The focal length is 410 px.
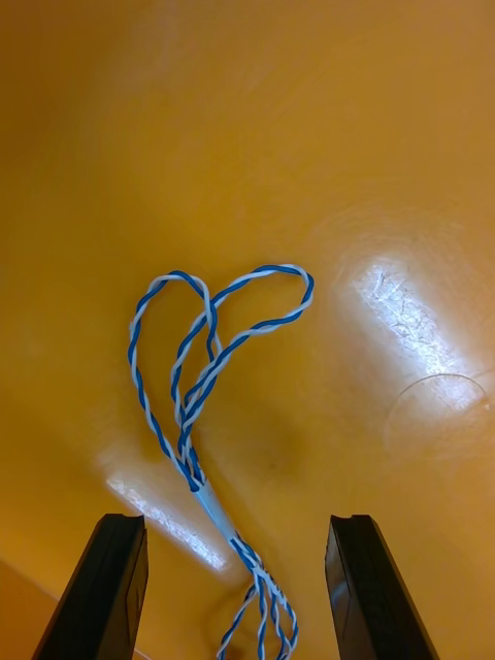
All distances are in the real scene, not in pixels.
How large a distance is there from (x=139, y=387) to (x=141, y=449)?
0.84 inches

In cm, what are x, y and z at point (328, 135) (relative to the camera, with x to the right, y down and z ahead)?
(2.0, -4.4, 9.2)

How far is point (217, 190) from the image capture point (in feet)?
0.309

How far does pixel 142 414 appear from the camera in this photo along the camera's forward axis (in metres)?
0.112

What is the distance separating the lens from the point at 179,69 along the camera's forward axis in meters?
0.086

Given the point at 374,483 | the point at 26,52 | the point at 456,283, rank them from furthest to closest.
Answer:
1. the point at 374,483
2. the point at 456,283
3. the point at 26,52

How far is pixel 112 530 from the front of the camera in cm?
9.3

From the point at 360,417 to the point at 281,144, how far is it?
0.075 meters

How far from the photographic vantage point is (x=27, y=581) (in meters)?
0.131

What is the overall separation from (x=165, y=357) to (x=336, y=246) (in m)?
0.052

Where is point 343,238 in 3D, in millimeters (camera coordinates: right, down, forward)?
(26, -22, 99)

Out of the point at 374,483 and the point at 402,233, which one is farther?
the point at 374,483

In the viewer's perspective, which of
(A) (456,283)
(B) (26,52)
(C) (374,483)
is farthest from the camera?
(C) (374,483)

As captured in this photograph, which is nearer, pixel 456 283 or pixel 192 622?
pixel 456 283

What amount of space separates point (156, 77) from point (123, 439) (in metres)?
0.091

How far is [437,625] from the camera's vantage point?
0.490 feet

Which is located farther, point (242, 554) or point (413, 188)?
point (242, 554)

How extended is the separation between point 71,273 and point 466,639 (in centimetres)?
19.1

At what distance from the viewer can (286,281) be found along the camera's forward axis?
4.01 inches

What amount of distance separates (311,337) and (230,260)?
29 mm

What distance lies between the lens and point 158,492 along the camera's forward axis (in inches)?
4.78

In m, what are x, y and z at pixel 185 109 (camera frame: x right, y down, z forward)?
(-0.012, -0.048, 0.089)

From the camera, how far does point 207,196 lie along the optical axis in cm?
9.5
